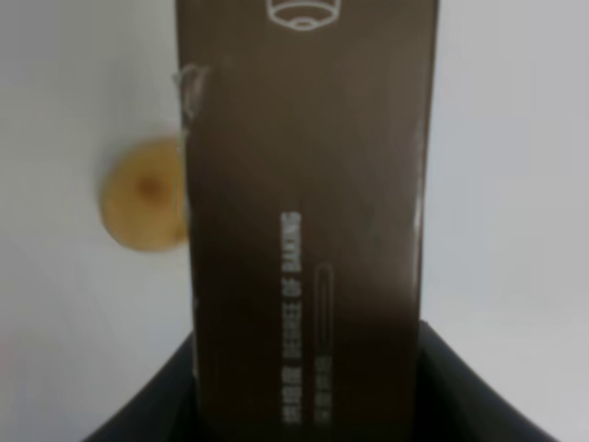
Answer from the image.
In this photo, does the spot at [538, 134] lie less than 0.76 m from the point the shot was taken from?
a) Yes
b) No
a
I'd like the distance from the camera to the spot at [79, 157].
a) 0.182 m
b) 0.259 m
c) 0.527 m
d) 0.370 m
d
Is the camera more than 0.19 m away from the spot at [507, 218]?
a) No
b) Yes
b
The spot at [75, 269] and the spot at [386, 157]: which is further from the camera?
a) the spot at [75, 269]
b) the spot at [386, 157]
a
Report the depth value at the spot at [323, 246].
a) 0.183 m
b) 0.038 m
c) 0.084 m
c
